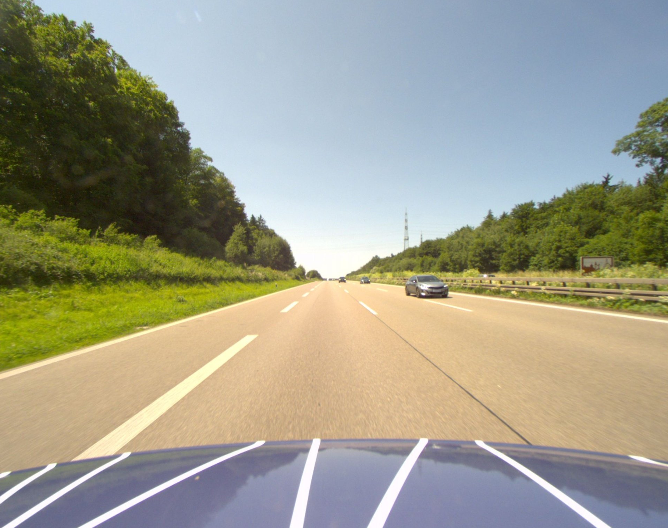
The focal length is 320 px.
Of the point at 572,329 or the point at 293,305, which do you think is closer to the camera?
the point at 572,329

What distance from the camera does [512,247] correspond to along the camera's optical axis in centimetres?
6918

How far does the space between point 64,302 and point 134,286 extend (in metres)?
5.84

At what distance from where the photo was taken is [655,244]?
40.6 meters

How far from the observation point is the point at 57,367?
6126mm

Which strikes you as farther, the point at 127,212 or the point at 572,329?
the point at 127,212

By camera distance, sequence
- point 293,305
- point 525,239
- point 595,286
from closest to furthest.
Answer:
point 595,286 < point 293,305 < point 525,239

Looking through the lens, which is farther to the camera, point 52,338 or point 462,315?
point 462,315

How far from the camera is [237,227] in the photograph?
7740 centimetres

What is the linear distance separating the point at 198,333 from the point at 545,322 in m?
10.9

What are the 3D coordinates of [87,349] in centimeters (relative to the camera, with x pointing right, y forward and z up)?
(-643, 775, -222)

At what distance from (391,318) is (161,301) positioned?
44.6ft

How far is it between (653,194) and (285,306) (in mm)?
94096

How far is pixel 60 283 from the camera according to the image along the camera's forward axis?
13374 mm

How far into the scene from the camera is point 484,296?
67.8 ft

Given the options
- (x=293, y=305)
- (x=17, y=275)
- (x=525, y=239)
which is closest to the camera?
(x=17, y=275)

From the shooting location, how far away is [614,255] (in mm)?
47454

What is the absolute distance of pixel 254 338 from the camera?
28.4 feet

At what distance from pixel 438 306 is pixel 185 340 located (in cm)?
1189

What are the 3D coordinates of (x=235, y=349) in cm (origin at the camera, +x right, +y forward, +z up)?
(-239, 733, -204)

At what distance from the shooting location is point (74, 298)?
12860mm

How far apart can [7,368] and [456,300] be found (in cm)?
1842

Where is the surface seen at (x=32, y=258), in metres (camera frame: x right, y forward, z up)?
(-12.83, 12.74, 0.20)
